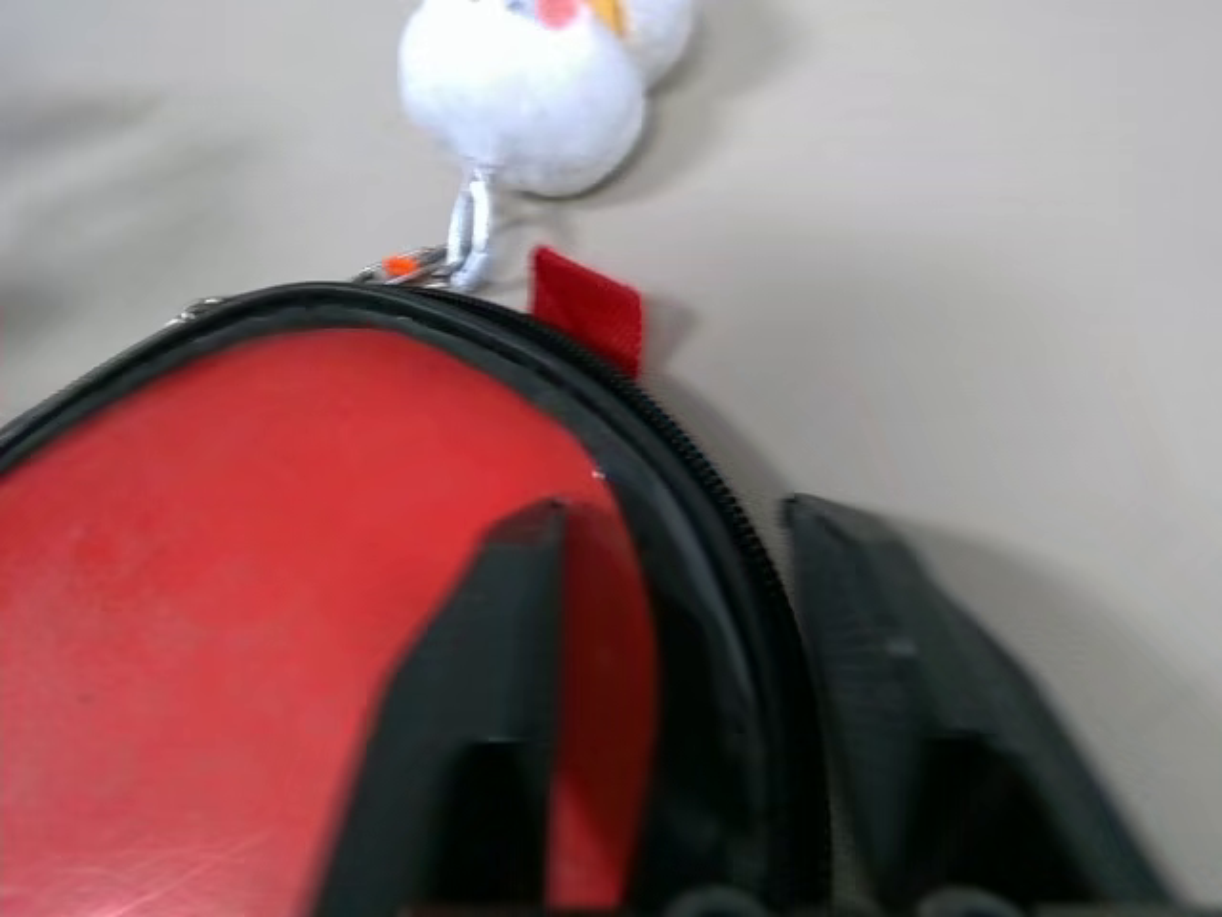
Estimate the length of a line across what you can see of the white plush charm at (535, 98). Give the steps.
Actual size ≈ 4.7 cm
Opposite edges: (403, 98), (644, 98)
Size in pixels = 644 − 403 = 241 px
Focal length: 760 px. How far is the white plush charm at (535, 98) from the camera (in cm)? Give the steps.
Depth = focal length × actual size ÷ size in pixels = 760 × 4.7 ÷ 241 = 14.8 cm
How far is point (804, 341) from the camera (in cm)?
12.6
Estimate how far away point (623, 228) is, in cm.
14.7
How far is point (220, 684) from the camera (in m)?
0.11
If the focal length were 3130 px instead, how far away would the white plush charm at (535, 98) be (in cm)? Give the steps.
Depth = focal length × actual size ÷ size in pixels = 3130 × 4.7 ÷ 241 = 61.0 cm
